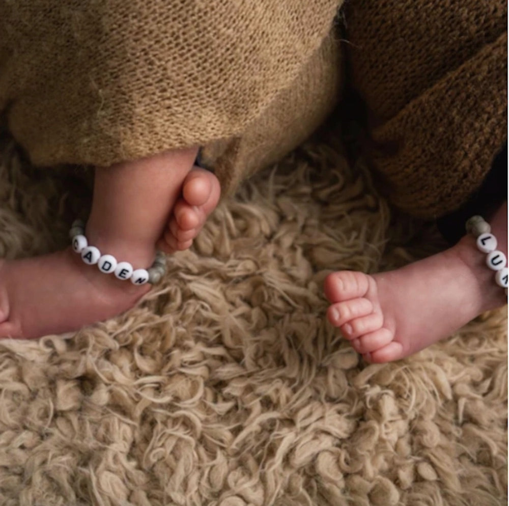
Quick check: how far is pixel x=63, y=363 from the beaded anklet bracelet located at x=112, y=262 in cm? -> 4.2
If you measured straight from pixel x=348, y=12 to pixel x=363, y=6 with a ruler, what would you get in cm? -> 0.7
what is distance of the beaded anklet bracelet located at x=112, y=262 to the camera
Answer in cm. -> 40.1
